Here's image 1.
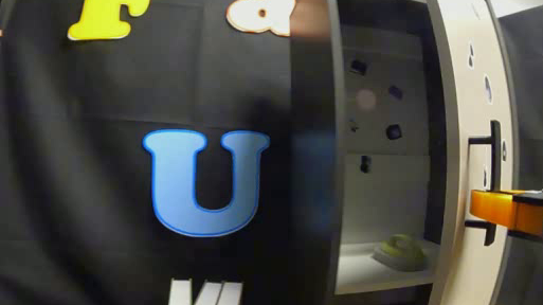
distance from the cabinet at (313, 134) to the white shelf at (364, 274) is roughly 30.5 centimeters
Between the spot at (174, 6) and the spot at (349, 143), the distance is 65.4 centimeters.
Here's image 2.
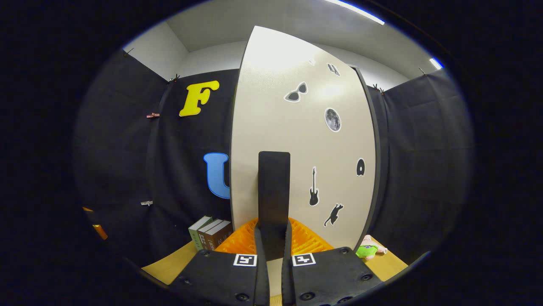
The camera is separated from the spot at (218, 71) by 82.0 centimeters.
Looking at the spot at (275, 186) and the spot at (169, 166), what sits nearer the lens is the spot at (275, 186).
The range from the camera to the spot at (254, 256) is 6.8 centimeters.
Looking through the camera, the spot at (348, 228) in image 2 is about 25.0 centimeters away.
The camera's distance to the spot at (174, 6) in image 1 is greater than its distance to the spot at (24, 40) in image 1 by 17.7 centimeters.
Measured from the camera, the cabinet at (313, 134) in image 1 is 63.2 centimeters away.
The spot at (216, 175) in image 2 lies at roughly 78.5 centimeters from the camera.
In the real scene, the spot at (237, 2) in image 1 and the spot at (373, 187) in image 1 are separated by 72.0 centimeters, point to point.
